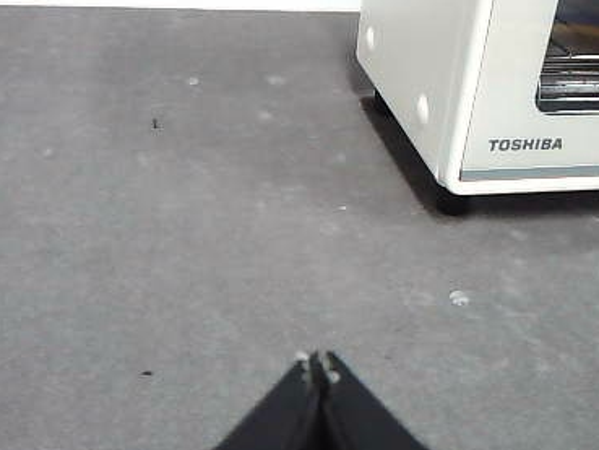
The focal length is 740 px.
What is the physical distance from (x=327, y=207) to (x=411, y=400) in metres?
0.156

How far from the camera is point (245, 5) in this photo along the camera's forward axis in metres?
0.760

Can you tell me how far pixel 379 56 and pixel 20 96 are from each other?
260 mm

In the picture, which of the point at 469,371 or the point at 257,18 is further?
the point at 257,18

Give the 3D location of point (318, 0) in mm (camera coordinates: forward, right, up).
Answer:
(771, 20, 234)

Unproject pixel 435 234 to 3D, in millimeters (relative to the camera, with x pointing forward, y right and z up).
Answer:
(410, 76, -5)

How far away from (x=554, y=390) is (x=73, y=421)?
19.6 centimetres

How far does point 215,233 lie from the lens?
40.0 cm

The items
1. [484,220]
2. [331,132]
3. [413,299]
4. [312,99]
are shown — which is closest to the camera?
[413,299]

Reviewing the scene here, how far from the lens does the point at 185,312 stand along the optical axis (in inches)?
13.45

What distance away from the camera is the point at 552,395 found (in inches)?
12.09

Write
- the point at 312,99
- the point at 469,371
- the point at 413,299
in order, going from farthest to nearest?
1. the point at 312,99
2. the point at 413,299
3. the point at 469,371

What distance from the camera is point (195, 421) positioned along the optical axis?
28.6 cm

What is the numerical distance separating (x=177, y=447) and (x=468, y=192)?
0.209 m

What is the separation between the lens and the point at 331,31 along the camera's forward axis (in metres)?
0.721

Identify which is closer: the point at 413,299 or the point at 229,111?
the point at 413,299

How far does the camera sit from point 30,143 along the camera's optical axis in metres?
0.478

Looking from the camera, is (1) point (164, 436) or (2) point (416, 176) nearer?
(1) point (164, 436)

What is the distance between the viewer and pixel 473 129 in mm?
378

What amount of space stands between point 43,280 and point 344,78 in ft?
1.103

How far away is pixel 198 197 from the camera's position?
0.432 m

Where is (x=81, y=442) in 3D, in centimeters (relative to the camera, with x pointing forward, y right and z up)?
(27.5, -8.0, -8.1)

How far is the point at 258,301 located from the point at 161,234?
0.252ft
